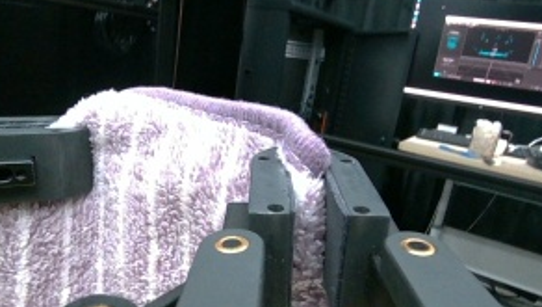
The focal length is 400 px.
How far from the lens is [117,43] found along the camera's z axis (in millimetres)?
1365

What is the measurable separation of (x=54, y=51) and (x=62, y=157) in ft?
4.159

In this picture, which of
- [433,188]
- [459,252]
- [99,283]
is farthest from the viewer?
[433,188]

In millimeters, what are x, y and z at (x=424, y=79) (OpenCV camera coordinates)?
(579, -280, 1539)

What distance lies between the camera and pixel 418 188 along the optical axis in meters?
1.969

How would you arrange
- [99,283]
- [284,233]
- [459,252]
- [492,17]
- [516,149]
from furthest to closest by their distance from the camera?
[459,252] → [492,17] → [516,149] → [99,283] → [284,233]

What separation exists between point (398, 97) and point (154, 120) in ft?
4.922

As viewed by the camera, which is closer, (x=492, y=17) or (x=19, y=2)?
(x=19, y=2)

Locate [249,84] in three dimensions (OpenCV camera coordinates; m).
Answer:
(-0.084, -0.270, 1.604)

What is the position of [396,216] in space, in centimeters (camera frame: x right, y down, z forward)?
(63.4, 32.0, 203.5)

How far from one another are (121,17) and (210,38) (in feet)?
1.064

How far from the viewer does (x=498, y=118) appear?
1539 mm

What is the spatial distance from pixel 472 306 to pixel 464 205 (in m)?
1.926

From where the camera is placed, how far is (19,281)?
13.4 cm

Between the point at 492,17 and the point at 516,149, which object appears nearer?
the point at 516,149

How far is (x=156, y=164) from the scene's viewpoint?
0.137 meters

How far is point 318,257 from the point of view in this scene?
9.2 cm

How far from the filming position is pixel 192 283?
0.188 feet

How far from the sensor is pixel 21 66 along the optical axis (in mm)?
1150

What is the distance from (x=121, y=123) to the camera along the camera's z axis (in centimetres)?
14.1

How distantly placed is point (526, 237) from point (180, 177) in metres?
2.038

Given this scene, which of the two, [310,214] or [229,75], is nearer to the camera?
[310,214]

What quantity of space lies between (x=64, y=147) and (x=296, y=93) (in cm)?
196.9
